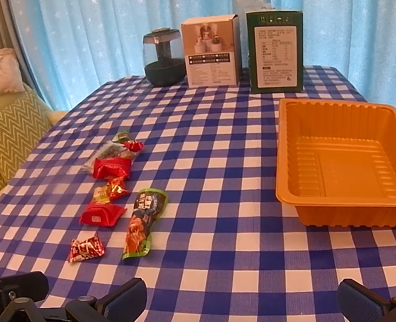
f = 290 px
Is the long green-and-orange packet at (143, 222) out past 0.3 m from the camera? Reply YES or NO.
YES
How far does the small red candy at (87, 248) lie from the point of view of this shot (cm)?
Estimated at 34.7 cm.
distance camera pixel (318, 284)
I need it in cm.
26.3 cm from the camera.
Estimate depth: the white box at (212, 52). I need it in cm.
73.9 cm, roughly.
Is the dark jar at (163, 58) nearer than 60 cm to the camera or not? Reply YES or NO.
NO
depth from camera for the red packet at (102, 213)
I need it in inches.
About 15.4 in.
